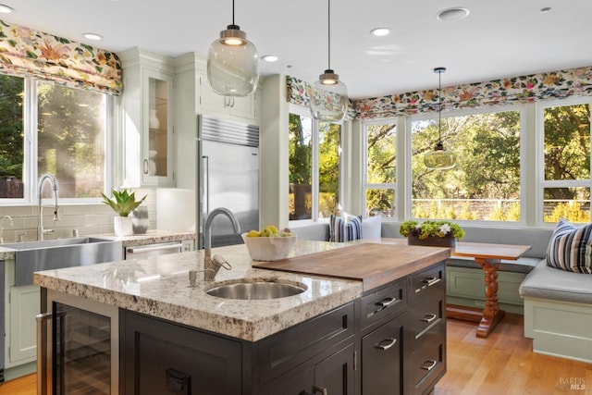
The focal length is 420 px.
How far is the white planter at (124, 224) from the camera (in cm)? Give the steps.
Edges: (123, 216), (123, 236)
Actual size: about 17.0 cm
Size in pixels = 236 - 216 = 20 px
Distance = focal length * actual size / size in pixels = 420 * 17.0 / 20 = 357.0 cm
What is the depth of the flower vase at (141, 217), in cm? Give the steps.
Edges: (140, 205), (142, 234)
Actual size: about 25.5 cm
Size in pixels = sqrt((142 - 140)^2 + (234 - 205)^2) = 29 px
Distance = focal length * actual size / size in pixels = 420 * 25.5 / 29 = 369.3 cm
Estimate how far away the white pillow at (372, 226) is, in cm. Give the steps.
Edges: (371, 216), (371, 239)
Actual size: about 29.3 cm
Size in pixels = 239 - 216 = 23 px
Distance = focal length * actual size / size in pixels = 420 * 29.3 / 23 = 535.0 cm
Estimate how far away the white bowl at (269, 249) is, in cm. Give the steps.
Edges: (243, 239), (296, 239)
Actual size: about 25.7 cm
Size in pixels = 296 - 243 = 53 px
Distance = focal length * actual size / size in pixels = 420 * 25.7 / 53 = 203.7 cm
